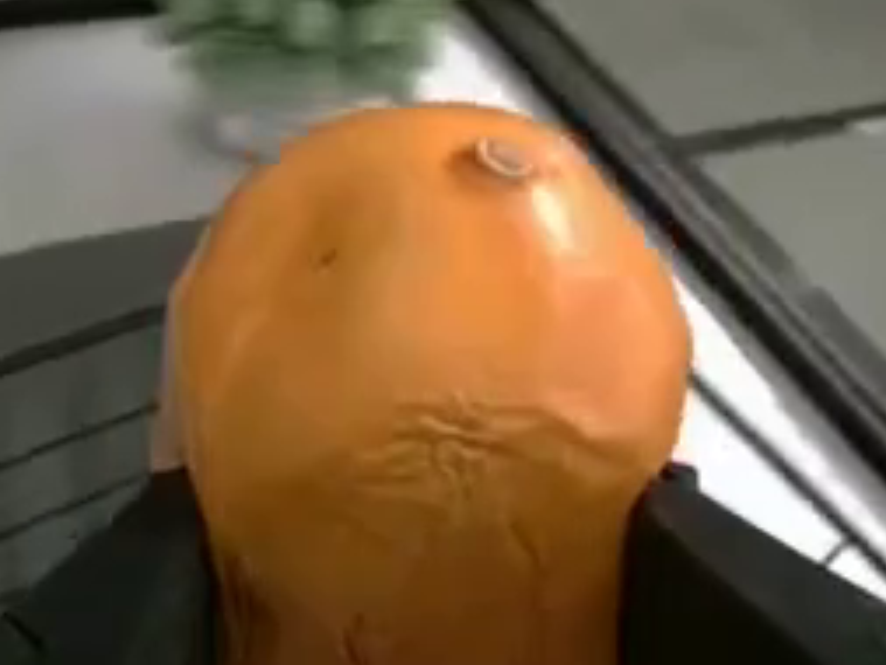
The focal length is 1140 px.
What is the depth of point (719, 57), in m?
2.47
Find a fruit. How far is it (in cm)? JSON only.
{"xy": [425, 327], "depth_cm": 8.9}
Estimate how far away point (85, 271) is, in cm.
51.1
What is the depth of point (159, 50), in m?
0.64
